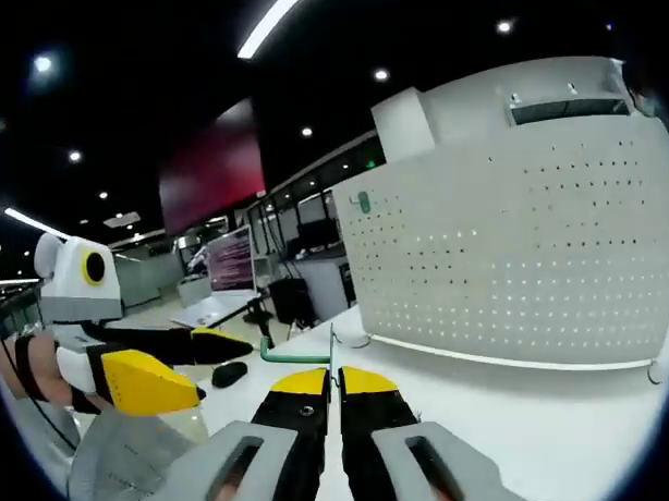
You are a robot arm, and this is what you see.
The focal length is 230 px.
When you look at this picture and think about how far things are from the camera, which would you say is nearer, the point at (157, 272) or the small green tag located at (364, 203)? small green tag located at (364, 203)
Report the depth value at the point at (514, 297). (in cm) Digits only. 26.6
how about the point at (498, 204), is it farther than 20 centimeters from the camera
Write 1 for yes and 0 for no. 1
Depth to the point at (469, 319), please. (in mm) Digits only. 334
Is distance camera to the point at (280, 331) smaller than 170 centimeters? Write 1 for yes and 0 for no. 0
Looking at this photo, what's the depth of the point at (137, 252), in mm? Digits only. 4255
